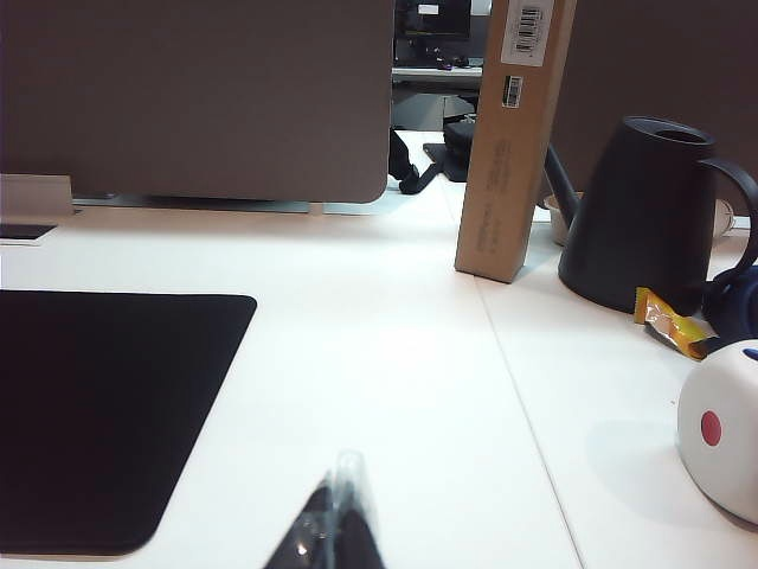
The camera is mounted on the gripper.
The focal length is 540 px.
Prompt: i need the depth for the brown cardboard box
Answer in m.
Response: 0.490

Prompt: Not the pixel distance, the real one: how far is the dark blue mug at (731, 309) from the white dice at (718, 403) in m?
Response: 0.203

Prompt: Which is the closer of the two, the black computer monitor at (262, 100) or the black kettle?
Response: black kettle

